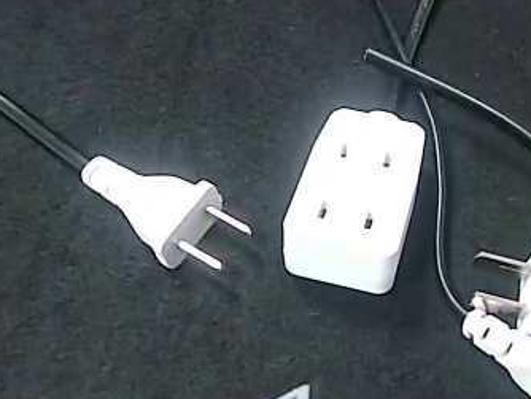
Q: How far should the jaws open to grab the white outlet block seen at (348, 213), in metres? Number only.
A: 0.029
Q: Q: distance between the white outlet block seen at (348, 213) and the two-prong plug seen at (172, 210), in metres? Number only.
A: 0.048
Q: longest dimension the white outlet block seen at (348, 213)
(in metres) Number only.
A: 0.051
